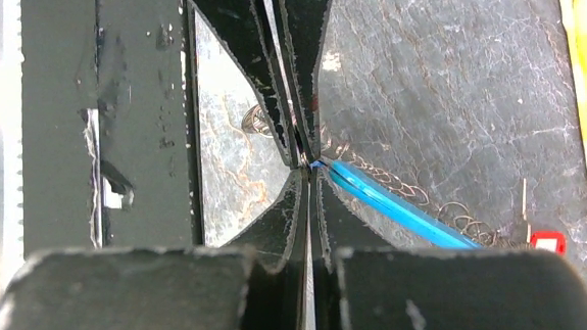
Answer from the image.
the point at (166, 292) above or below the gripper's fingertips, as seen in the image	below
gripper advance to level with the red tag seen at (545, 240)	24 mm
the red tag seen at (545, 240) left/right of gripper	right
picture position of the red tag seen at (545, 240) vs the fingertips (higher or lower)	lower
